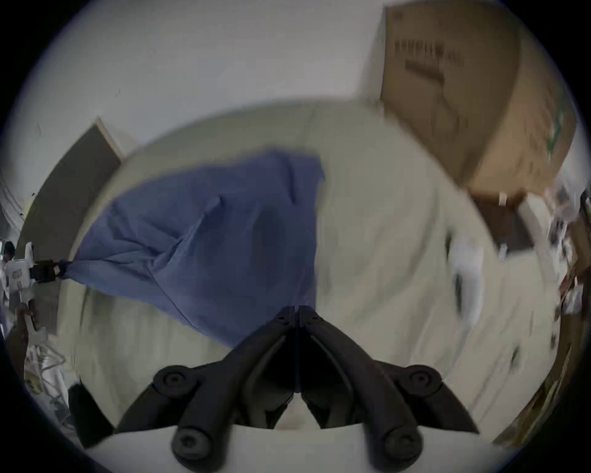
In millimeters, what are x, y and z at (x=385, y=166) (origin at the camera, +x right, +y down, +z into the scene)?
(151, -118, 255)

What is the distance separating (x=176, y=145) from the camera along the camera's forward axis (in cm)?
40.3

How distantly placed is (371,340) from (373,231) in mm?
124

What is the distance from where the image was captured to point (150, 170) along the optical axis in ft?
1.181

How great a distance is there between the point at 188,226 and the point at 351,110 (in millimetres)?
478

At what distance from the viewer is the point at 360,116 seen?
14.07 inches

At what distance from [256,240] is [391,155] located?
27.9 cm

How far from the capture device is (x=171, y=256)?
0.808ft

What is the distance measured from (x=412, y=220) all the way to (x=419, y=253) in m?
0.048

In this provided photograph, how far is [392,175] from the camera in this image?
0.797 ft

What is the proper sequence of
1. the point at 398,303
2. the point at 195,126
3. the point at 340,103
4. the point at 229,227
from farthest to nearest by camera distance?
the point at 195,126 → the point at 340,103 → the point at 229,227 → the point at 398,303

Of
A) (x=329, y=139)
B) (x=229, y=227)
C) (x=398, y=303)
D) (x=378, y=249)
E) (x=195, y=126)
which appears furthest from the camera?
(x=195, y=126)

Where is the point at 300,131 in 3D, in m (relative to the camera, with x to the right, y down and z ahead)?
(0.012, -0.223, 0.329)

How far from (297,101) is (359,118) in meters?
0.213

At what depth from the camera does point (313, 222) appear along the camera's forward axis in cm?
21.9

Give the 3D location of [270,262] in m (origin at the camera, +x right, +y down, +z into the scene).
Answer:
(-0.033, 0.034, 0.226)

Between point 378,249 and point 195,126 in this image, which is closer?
point 378,249

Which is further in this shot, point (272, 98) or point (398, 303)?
point (272, 98)

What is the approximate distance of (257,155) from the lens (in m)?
0.296

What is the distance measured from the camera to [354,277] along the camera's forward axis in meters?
0.176

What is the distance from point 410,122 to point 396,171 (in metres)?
0.274

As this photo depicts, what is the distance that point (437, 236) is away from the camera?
18.5 cm

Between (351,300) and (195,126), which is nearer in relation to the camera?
(351,300)
